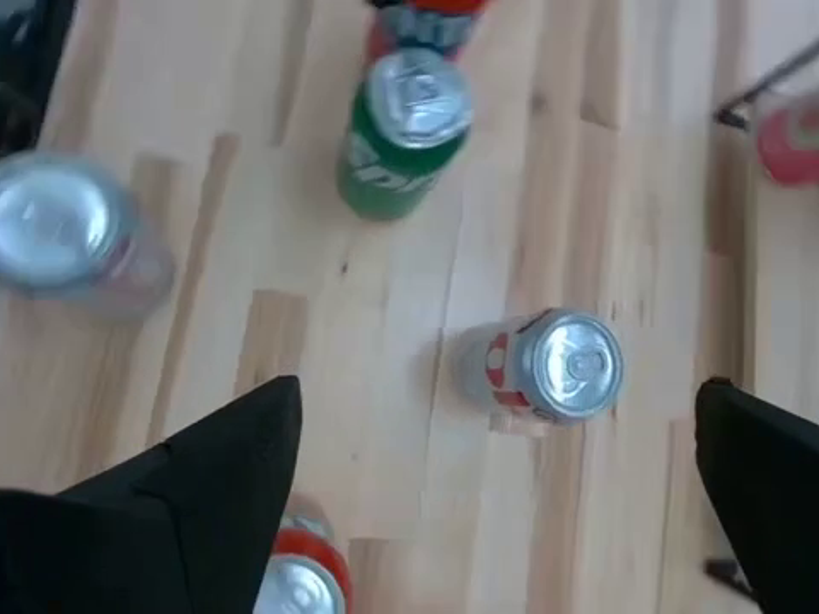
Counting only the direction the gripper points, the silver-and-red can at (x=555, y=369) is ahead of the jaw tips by one hundred sixty-five millimetres.
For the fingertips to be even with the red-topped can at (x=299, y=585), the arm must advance eighty-three millimetres.
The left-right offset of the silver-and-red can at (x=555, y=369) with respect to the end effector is forty-four millimetres right.
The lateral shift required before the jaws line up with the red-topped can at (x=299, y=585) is seventy-six millimetres left.
